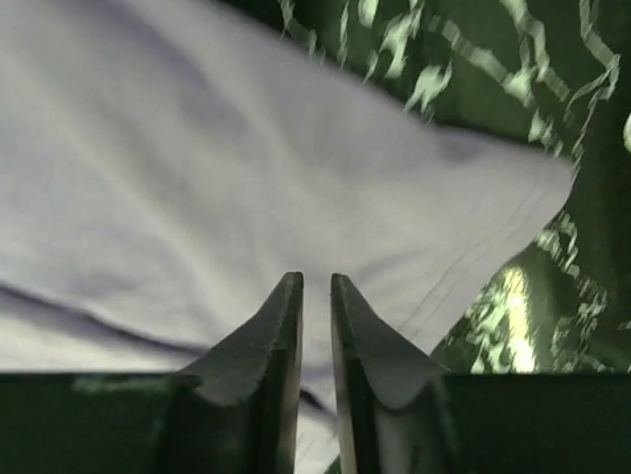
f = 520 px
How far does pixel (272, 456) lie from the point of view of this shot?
approximately 7.3cm

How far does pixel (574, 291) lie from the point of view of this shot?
approximately 23.5cm

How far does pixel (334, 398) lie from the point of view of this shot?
approximately 22.6cm

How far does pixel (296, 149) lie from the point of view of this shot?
approximately 17.9cm

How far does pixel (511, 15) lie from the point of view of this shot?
approximately 16.9cm

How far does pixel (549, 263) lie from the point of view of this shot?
approximately 22.5cm

